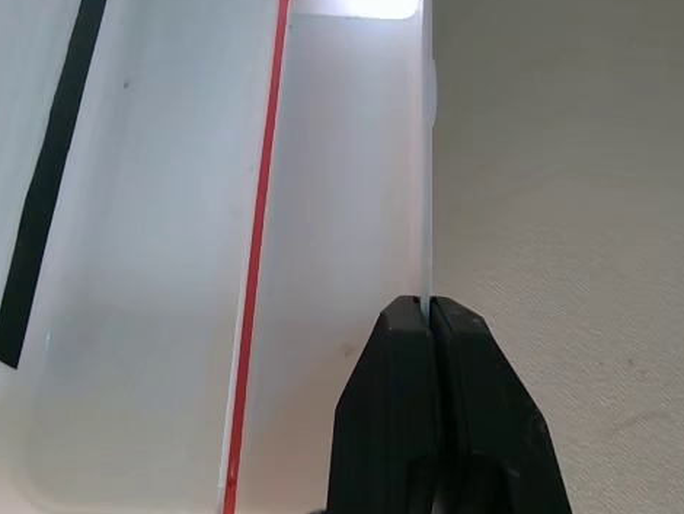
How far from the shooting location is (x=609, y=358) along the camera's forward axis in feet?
0.454

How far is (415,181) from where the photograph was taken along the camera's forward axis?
16.1 cm

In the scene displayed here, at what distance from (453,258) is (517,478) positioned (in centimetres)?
8.8

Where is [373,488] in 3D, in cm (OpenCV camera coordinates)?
(0.4, 3.0, 7.2)

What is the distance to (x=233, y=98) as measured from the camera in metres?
0.174

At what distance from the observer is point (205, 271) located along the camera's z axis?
0.501ft

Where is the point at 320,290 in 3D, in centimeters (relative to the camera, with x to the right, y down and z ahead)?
(-0.5, 0.9, 15.0)

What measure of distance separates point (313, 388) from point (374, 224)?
4.7cm

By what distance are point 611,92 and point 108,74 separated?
150 millimetres

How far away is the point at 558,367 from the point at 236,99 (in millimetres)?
117

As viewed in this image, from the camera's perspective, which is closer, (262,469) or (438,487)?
(438,487)

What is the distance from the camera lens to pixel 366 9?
18.4 centimetres

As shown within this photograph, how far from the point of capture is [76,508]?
13.0 cm

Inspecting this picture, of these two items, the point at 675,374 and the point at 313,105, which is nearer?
the point at 675,374

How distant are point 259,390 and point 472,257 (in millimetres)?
66

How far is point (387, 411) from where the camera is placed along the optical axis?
0.085 metres

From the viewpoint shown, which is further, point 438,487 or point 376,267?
point 376,267

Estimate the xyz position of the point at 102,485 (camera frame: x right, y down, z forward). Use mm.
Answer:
(-55, 52, 131)

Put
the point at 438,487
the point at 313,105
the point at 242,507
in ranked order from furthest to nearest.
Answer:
1. the point at 313,105
2. the point at 242,507
3. the point at 438,487

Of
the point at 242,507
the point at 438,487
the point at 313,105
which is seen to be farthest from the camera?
the point at 313,105

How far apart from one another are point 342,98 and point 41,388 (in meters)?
0.111

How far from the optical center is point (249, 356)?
0.144 metres

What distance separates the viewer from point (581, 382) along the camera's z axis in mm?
137
